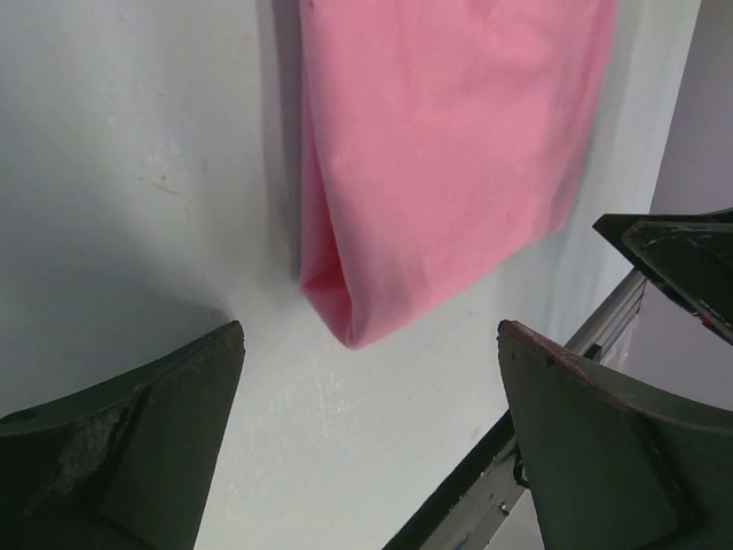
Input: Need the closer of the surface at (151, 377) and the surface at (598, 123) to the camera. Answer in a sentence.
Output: The surface at (151, 377) is nearer the lens.
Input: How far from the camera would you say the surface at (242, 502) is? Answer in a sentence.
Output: The camera is 7.1 inches from the surface at (242, 502).
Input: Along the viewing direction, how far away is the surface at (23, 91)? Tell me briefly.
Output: About 3.7 inches from the camera.
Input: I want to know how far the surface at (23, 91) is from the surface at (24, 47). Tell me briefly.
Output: roughly 0.3 inches
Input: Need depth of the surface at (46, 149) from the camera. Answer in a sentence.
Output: The camera is 3.9 inches from the surface at (46, 149).
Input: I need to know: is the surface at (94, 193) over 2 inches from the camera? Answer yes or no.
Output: yes
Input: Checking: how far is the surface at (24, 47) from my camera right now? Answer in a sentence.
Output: I'd estimate 3.6 inches.
